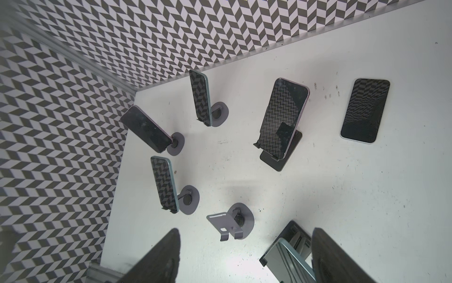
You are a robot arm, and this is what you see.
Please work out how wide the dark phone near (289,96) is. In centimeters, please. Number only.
6.8

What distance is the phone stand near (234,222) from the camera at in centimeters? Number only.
35.3

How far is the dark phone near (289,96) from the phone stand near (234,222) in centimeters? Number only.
27.3

